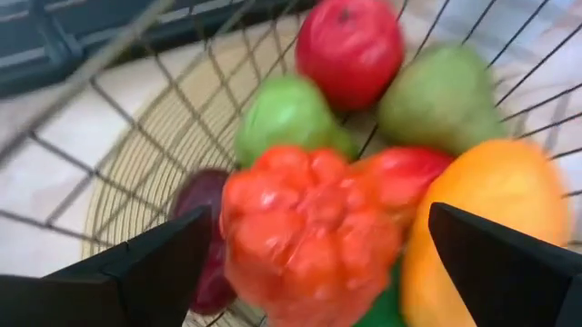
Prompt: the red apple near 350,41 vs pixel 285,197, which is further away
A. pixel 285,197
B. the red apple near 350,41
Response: B

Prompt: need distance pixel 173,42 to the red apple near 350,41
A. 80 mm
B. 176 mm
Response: B

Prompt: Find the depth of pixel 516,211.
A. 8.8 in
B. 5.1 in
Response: B

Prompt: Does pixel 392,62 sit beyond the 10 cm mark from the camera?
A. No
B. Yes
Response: B

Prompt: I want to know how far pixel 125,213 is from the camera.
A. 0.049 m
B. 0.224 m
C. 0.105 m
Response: B

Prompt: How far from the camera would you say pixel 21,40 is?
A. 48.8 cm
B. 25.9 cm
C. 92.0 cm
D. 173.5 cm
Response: B

